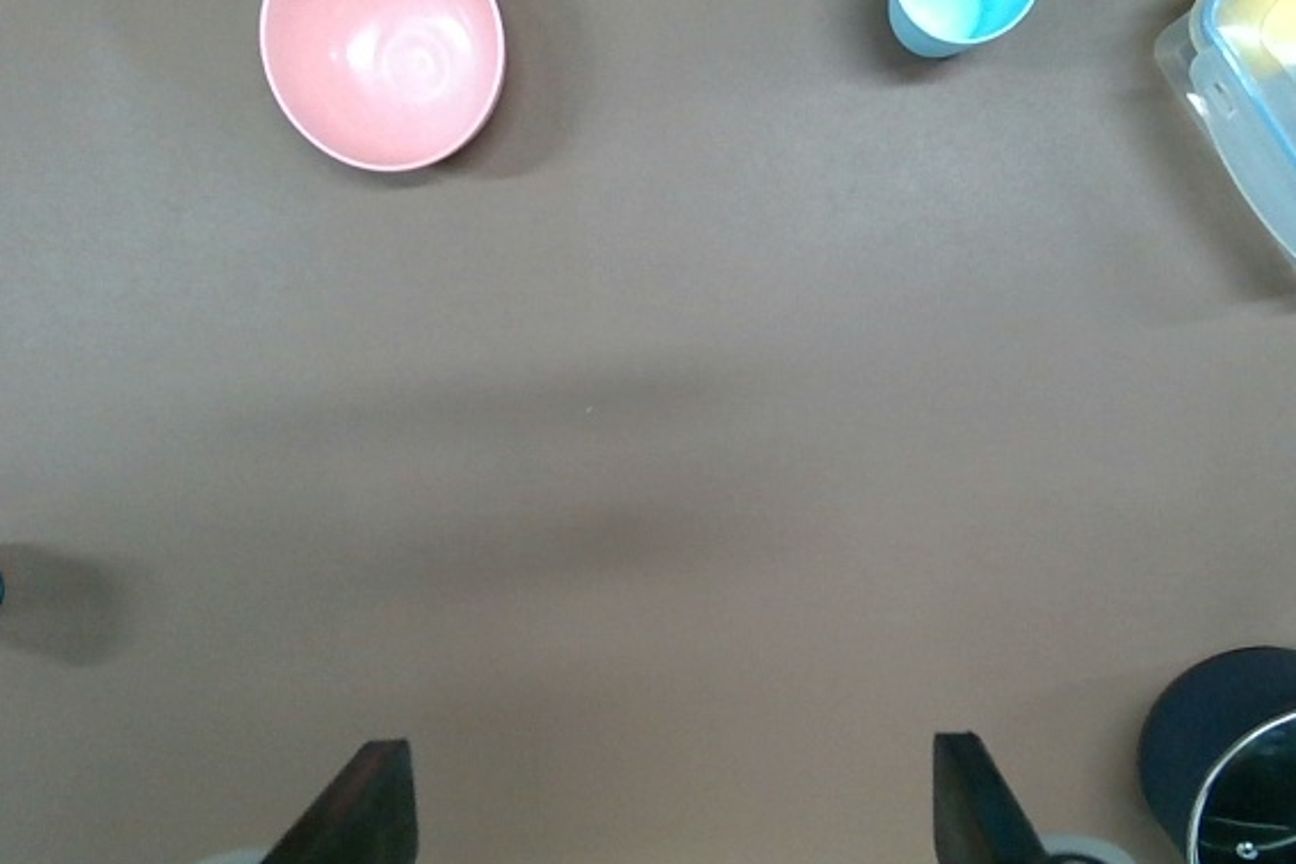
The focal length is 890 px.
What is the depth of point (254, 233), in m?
0.549
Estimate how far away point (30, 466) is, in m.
0.579
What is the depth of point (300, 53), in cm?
49.6
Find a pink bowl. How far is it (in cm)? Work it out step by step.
Pixel: (382, 46)
Opposite edges: (261, 39), (503, 39)
Apparent size = 503 - 261 = 242 px
True size ≈ 13.1 cm
Depth = focal length * true size / apparent size = 890 * 13.1 / 242 = 48.2 cm
